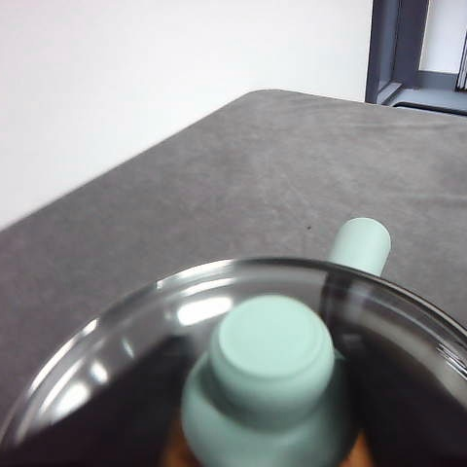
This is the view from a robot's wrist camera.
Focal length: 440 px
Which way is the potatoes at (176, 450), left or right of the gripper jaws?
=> left
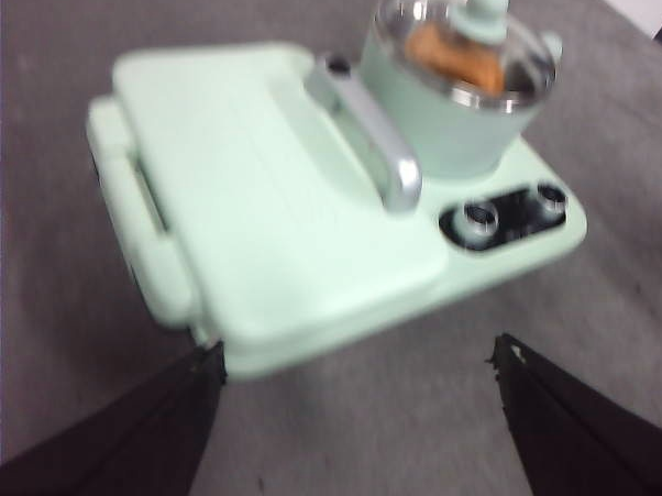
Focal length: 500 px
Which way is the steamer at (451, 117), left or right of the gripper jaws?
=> right
